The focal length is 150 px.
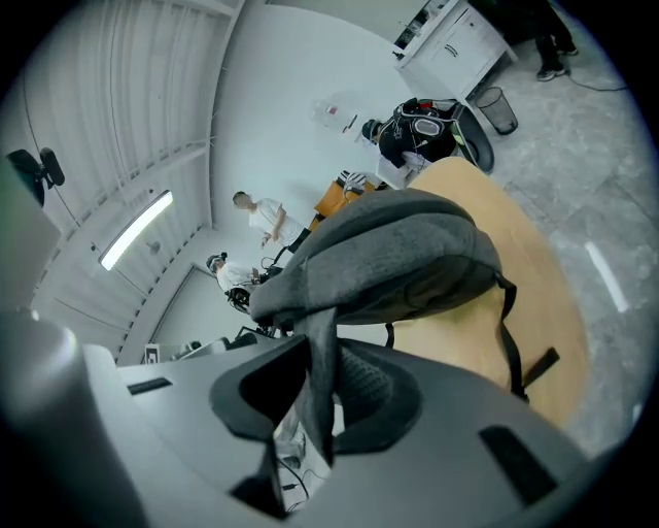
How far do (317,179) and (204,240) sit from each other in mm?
2577

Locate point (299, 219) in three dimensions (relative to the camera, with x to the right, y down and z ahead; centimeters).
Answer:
(-40.2, -76.4, 256.3)

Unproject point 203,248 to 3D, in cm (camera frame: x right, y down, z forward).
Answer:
(-240.6, -32.9, 268.7)

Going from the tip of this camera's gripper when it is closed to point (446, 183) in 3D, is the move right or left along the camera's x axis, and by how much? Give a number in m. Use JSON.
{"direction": "right", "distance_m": 0.455}

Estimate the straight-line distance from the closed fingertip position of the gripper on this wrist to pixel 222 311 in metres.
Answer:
3.137

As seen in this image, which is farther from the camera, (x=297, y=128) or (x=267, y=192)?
(x=267, y=192)

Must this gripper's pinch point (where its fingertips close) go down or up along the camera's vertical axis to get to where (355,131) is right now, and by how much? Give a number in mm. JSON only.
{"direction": "up", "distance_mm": 1372}

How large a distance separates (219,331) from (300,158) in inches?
120.32

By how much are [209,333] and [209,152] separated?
9.773 feet

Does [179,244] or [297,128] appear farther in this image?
[179,244]

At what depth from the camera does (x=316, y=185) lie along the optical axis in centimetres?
204.8

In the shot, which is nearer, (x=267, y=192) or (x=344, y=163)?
(x=344, y=163)

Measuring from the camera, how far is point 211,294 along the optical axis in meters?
2.538

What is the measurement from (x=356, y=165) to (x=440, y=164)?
58.59 inches

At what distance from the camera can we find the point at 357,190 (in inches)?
58.69

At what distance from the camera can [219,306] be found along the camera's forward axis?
8.300 ft

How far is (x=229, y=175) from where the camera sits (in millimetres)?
2080

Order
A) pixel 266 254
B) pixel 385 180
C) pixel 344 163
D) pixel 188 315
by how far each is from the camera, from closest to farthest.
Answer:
pixel 385 180 < pixel 344 163 < pixel 188 315 < pixel 266 254

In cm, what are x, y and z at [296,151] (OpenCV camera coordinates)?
(-34.0, -143.9, 171.3)

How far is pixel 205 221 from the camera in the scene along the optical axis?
2763 millimetres

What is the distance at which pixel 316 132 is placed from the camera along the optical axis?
1.502 metres

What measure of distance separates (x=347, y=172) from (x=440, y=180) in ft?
5.279

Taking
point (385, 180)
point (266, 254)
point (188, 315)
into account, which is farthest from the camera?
point (266, 254)

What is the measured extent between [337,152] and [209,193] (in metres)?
2.271

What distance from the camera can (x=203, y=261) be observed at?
2.608 m

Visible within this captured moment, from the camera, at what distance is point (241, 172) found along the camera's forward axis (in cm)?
202.9

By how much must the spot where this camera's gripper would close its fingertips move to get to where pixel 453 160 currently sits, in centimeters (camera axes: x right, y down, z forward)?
(50.2, -44.7, 31.5)
